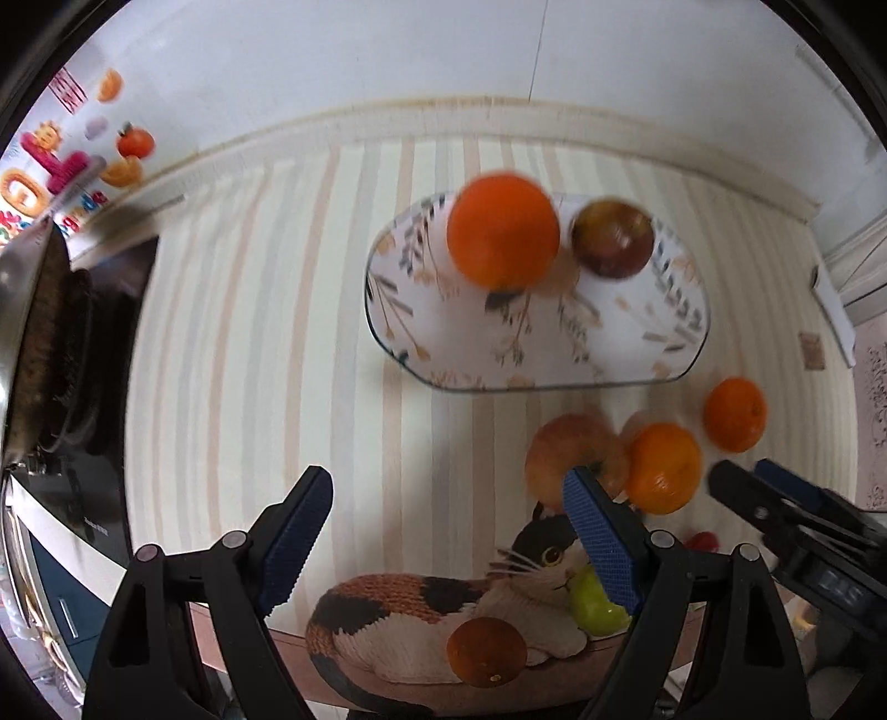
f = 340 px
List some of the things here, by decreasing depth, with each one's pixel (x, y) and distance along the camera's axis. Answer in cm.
1. white patterned plate: [450, 333]; 23.9 cm
2. brown round fruit: [615, 239]; 19.8 cm
3. small red fruit: [703, 541]; 19.2 cm
4. orange fruit: [503, 230]; 18.5 cm
5. orange fruit: [666, 459]; 18.0 cm
6. brown round fruit: [567, 442]; 17.9 cm
7. green fruit: [590, 607]; 16.7 cm
8. brown round fruit: [486, 652]; 16.0 cm

